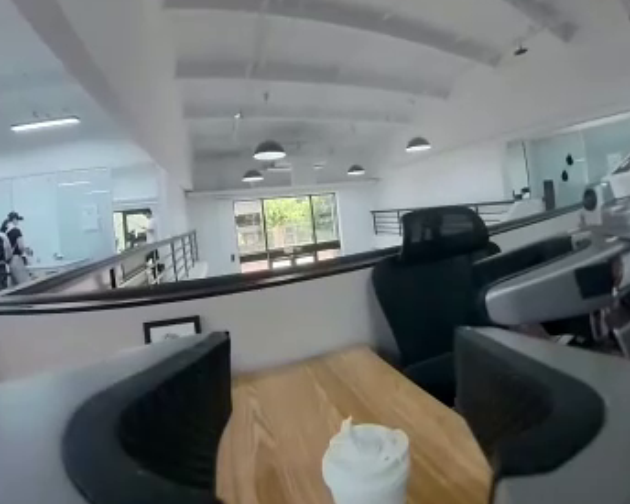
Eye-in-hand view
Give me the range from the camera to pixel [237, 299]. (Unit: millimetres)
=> 780 millimetres.
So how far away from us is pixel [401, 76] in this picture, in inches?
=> 175.5 inches.
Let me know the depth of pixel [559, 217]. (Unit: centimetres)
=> 138.0 centimetres.
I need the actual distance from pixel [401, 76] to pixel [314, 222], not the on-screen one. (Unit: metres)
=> 3.628 metres.
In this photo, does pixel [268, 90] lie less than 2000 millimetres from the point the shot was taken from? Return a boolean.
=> False
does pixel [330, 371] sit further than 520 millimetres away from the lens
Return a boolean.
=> True
